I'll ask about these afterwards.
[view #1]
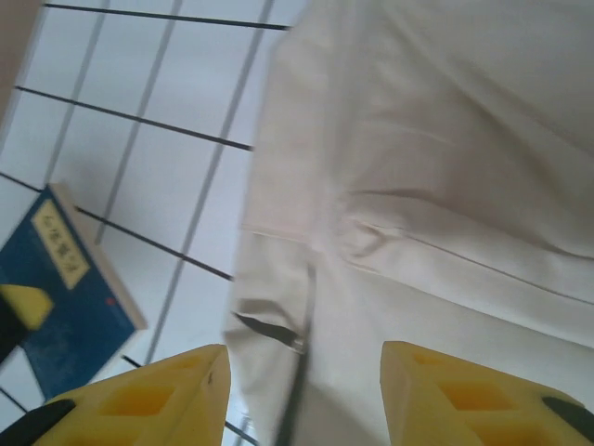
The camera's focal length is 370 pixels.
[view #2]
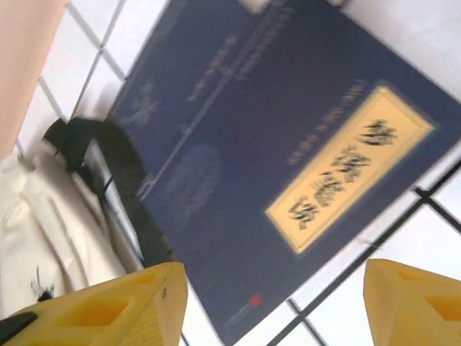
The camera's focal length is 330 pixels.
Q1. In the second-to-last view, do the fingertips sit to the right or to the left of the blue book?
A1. right

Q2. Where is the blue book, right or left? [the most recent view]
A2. right

